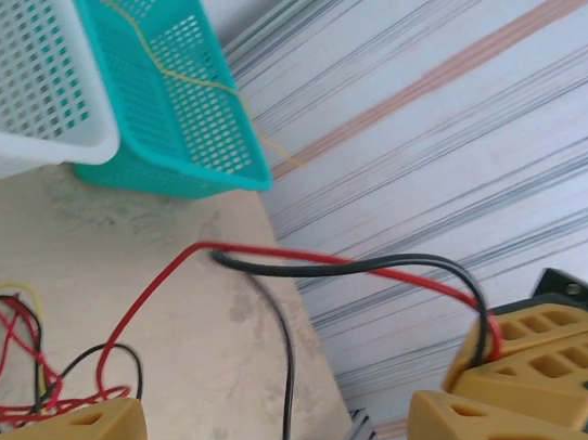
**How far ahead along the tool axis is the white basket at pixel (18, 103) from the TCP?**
Looks like 308 mm.

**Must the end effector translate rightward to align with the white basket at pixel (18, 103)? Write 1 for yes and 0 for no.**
0

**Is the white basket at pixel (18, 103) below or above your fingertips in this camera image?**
The white basket at pixel (18, 103) appears above the fingertips in the camera image.

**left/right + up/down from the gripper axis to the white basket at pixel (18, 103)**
It's 217 mm to the left and 33 mm up in the gripper's frame.

